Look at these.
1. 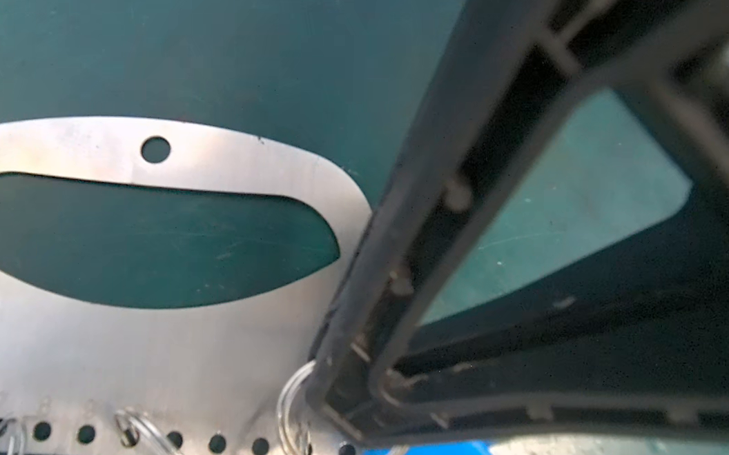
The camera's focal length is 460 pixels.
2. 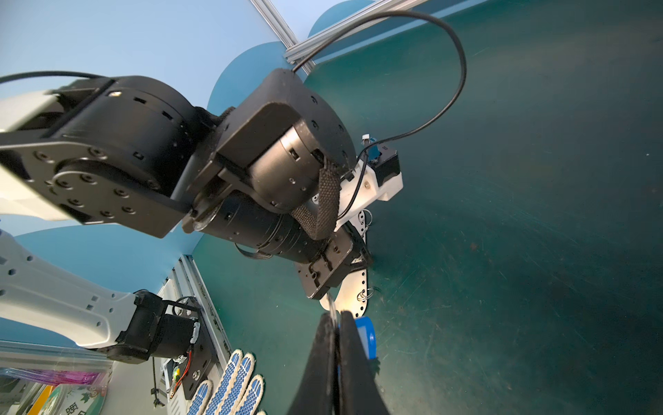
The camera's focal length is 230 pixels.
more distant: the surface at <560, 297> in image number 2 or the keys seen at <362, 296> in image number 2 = keys seen at <362, 296> in image number 2
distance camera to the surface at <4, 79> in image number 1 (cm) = 11.7
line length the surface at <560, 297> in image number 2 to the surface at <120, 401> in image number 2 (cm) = 78.9
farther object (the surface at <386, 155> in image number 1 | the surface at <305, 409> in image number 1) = surface at <386, 155> in image number 1
